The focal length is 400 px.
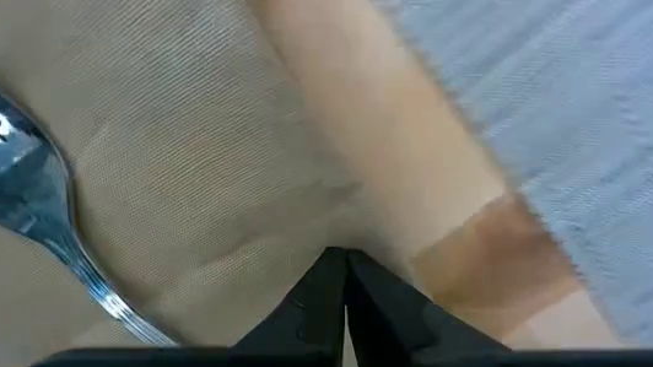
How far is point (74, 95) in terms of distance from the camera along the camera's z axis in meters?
0.085

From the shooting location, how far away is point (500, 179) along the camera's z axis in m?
0.109

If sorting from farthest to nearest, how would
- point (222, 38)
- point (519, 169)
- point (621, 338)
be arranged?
point (621, 338), point (519, 169), point (222, 38)

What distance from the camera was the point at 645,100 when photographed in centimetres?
10.4

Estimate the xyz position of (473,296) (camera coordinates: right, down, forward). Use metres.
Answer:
(0.047, 0.036, 0.128)

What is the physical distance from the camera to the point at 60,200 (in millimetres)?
94

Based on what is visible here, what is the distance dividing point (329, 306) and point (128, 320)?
72 mm

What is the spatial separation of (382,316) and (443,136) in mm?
52

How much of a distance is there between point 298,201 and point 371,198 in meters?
0.020

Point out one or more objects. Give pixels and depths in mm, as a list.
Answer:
- tan folded cloth napkin (183, 156): 93 mm

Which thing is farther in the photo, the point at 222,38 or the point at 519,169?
the point at 519,169

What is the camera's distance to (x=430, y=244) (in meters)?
0.114

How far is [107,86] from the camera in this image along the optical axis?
8.5 cm

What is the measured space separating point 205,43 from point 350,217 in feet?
0.184

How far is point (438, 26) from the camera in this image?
3.59 inches

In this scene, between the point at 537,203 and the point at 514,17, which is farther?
the point at 537,203

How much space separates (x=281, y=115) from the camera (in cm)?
9.5

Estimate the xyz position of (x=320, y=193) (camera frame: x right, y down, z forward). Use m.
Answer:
(-0.002, 0.003, 0.104)
